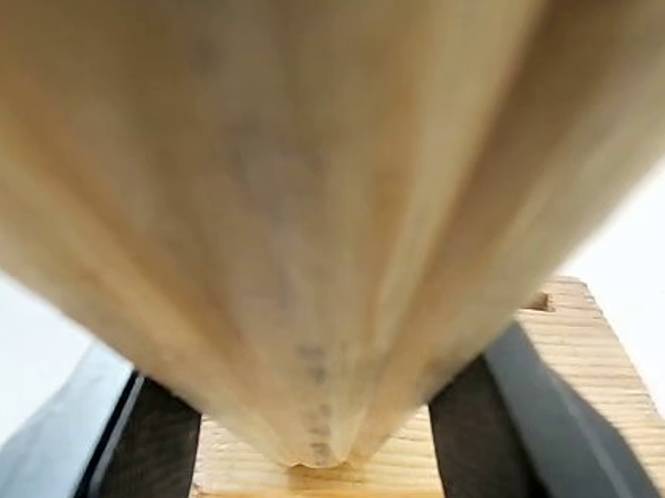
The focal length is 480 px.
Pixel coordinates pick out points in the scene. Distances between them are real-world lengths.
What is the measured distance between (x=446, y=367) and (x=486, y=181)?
3.3 centimetres

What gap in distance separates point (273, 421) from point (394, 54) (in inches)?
2.29

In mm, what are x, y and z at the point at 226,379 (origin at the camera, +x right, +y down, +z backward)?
(-15, 18, -67)

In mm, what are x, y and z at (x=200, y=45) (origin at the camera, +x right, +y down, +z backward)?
(-10, -16, -39)

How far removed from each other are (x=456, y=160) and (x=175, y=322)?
1.49 inches

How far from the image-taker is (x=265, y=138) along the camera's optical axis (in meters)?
0.043

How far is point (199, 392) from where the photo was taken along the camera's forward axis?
2.74 inches

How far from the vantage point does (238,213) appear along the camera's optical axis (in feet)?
0.156

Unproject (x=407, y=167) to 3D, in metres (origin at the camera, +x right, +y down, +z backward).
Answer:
(0.007, -0.008, -0.046)

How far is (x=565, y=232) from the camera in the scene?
54mm

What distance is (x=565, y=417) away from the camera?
6.1cm

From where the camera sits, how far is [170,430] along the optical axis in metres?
0.071

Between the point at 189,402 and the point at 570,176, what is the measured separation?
6.2 centimetres

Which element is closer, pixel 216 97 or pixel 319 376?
pixel 216 97

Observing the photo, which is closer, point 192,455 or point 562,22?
point 562,22

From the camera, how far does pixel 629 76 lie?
0.136 ft

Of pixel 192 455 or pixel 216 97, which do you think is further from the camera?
pixel 192 455

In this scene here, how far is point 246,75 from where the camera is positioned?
40 millimetres

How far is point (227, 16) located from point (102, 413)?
5.0 centimetres

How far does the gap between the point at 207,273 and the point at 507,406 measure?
0.137 ft

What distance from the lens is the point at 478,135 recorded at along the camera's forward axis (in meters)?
0.045
